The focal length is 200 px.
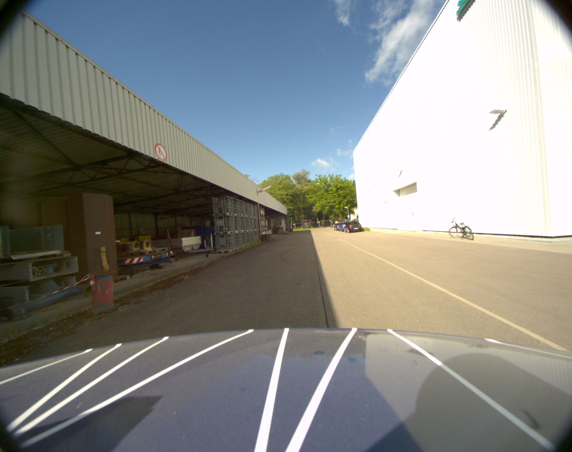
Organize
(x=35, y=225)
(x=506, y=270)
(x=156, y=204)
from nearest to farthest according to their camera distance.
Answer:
(x=506, y=270) → (x=35, y=225) → (x=156, y=204)

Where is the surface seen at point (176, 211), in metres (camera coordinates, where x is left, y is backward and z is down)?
(13.77, -25.00, -2.14)

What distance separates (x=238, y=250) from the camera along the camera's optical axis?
42.9 ft

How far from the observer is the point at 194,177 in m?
8.78

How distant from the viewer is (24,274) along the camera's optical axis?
4170 millimetres

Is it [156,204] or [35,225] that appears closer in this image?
[35,225]

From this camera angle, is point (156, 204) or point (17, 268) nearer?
point (17, 268)

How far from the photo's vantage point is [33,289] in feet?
16.6

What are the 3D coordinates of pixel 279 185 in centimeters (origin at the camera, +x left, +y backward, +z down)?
(223, -5665, -1211)

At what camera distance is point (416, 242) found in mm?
11827

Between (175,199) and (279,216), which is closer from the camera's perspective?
(175,199)

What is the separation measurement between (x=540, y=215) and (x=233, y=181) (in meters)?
15.1

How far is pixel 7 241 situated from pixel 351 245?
1403 centimetres

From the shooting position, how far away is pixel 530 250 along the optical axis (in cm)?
719

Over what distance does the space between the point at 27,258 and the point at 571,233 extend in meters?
17.7

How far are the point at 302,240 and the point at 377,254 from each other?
10.7 metres

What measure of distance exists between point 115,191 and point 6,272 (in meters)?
12.3

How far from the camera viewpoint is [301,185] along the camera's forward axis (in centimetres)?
6333

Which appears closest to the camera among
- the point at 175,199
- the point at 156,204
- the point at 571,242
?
the point at 571,242

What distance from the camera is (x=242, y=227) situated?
1717cm

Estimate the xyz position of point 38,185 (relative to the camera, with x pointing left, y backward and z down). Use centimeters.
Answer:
(1354, -1091, -230)

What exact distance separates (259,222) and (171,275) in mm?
12958

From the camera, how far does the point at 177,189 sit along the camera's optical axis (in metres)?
16.3
